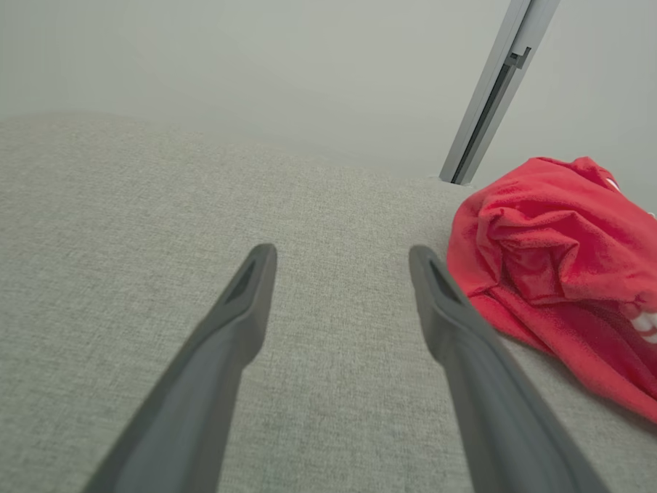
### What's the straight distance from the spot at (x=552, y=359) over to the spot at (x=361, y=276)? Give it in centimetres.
12.4 centimeters.

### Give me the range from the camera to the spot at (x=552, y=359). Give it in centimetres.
20.3 centimeters.

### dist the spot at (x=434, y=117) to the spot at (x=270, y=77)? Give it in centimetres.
29.9 centimeters.

